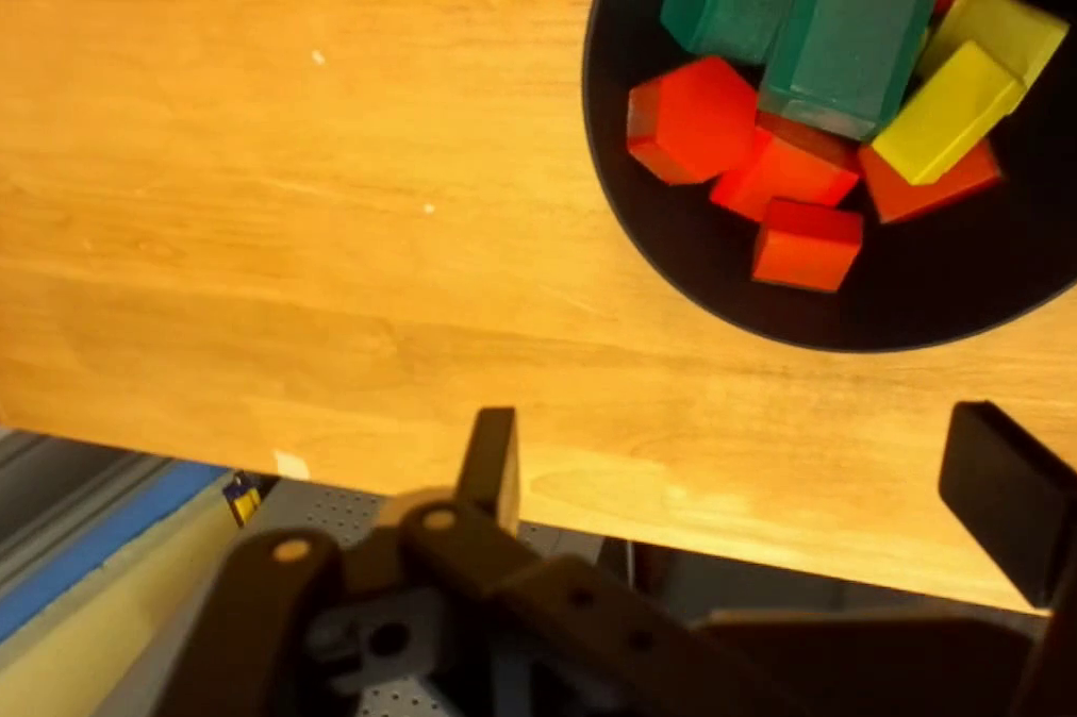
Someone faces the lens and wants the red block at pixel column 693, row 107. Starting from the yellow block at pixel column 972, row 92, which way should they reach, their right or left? right
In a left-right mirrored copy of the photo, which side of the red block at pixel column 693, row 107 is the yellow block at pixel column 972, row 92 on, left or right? left
